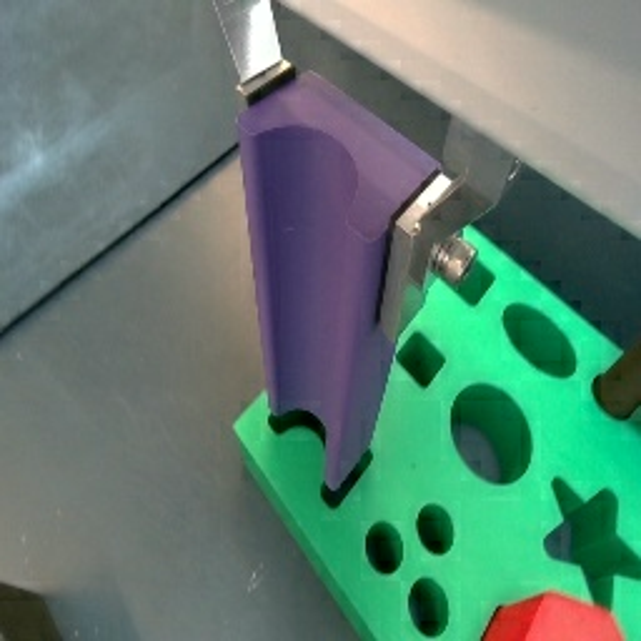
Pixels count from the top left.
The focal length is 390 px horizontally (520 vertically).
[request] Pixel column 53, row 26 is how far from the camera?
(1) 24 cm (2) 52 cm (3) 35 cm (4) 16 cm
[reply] (3)
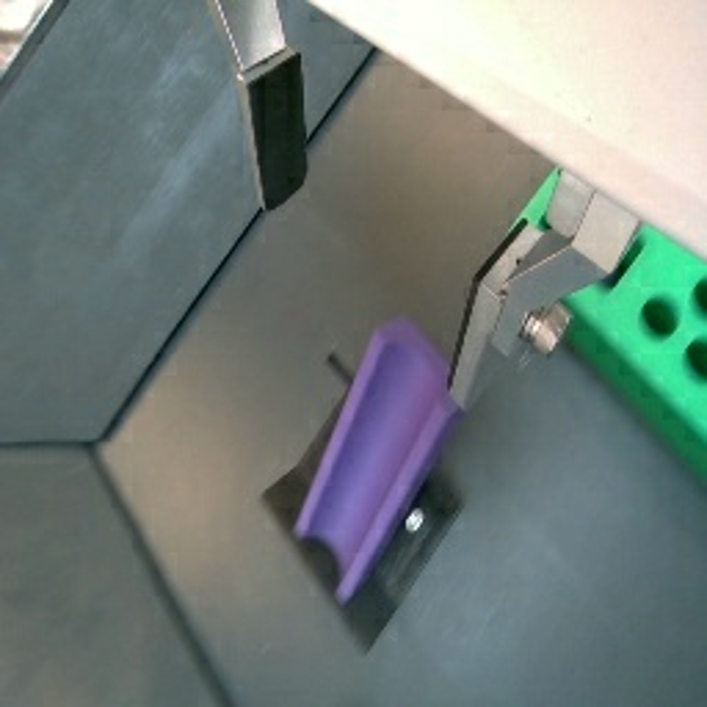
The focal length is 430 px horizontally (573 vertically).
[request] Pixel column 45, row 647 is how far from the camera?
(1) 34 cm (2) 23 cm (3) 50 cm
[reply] (1)
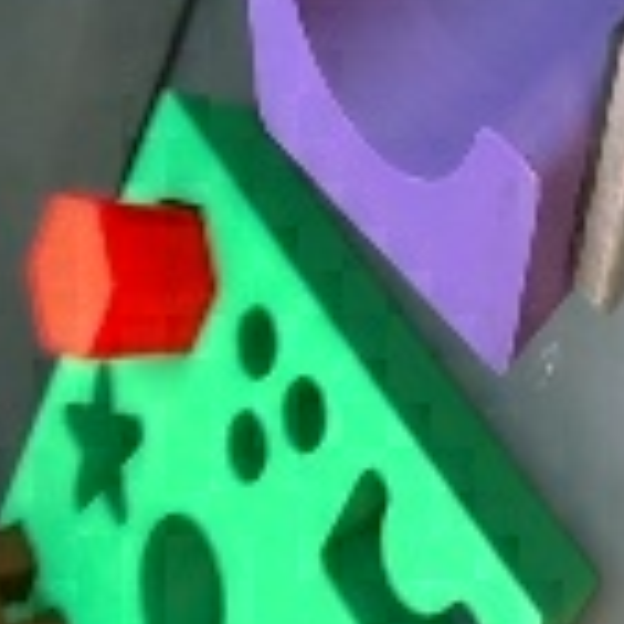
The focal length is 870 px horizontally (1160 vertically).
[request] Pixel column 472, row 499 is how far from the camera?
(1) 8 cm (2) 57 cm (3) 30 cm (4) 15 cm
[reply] (3)
